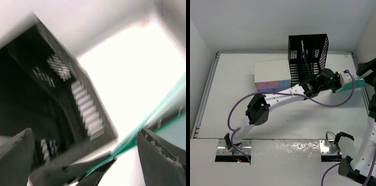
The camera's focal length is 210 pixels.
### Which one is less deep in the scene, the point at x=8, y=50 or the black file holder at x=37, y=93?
the point at x=8, y=50

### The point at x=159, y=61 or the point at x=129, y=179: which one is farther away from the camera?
the point at x=159, y=61

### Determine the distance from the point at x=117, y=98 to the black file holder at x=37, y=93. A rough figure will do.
24 centimeters

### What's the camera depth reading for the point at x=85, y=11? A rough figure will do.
69 centimeters

